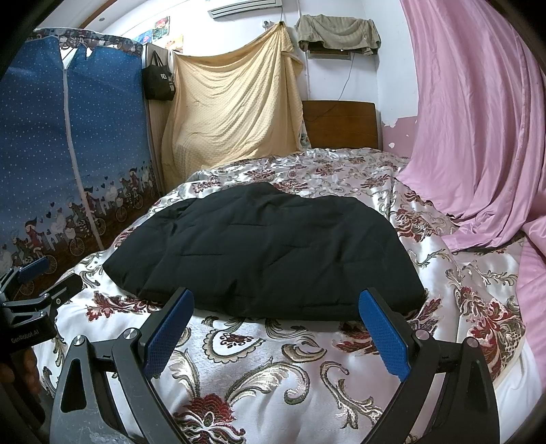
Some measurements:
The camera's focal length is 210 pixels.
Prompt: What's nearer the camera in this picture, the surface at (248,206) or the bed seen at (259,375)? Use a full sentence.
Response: Of the surface at (248,206) and the bed seen at (259,375), the camera is closer to the bed seen at (259,375).

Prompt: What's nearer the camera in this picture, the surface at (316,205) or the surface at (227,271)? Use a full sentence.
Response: Of the surface at (316,205) and the surface at (227,271), the camera is closer to the surface at (227,271).

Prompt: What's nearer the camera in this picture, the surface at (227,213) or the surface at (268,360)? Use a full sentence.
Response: Of the surface at (227,213) and the surface at (268,360), the camera is closer to the surface at (268,360).

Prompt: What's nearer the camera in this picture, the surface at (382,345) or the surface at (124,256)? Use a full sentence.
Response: Of the surface at (382,345) and the surface at (124,256), the camera is closer to the surface at (382,345).

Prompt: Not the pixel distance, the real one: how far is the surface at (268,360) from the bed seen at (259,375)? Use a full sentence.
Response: The segment joining the surface at (268,360) and the bed seen at (259,375) has a length of 17 mm.

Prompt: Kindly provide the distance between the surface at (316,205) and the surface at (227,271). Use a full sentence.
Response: A string stretched from the surface at (316,205) to the surface at (227,271) would measure 201 mm.

